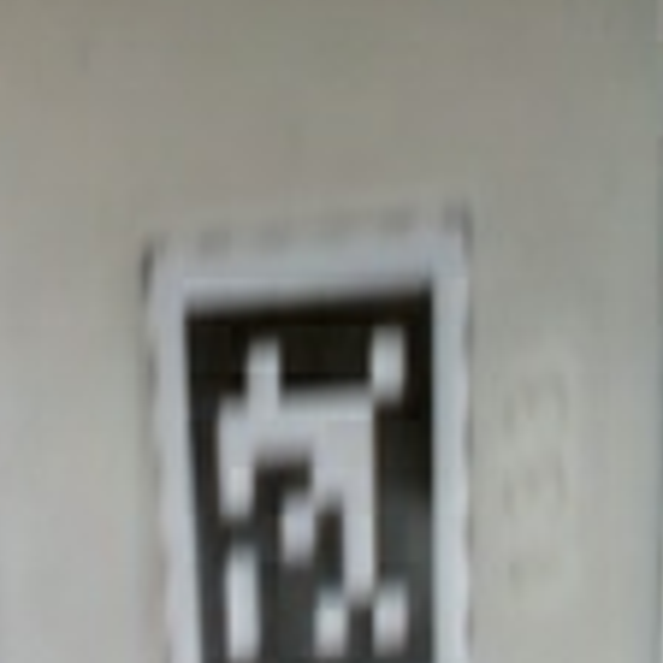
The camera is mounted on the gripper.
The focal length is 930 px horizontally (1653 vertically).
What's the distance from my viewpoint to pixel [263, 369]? 7.4 centimetres
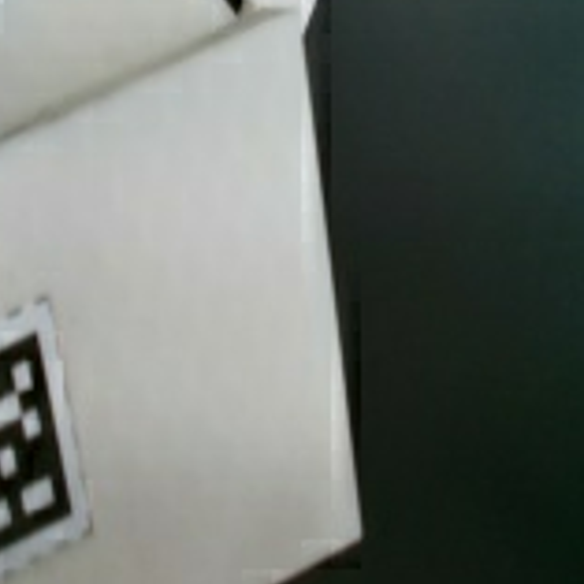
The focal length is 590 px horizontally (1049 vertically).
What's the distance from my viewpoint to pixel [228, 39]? 9.2 centimetres
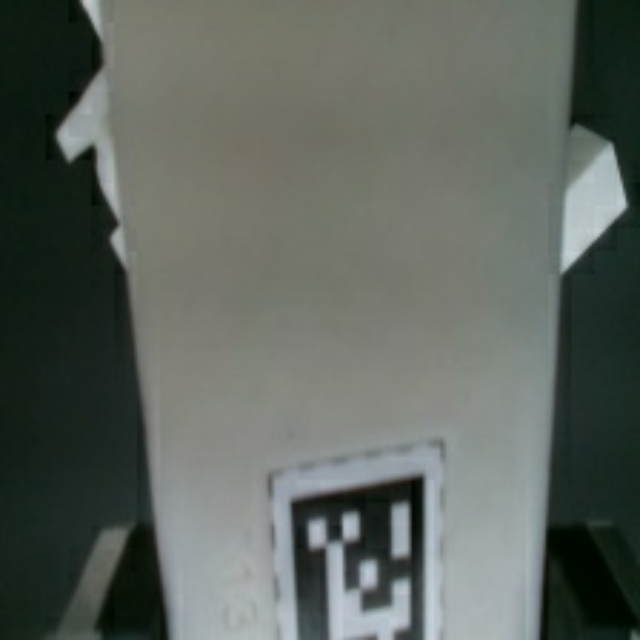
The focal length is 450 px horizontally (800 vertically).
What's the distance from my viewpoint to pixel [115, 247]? 22.9 centimetres
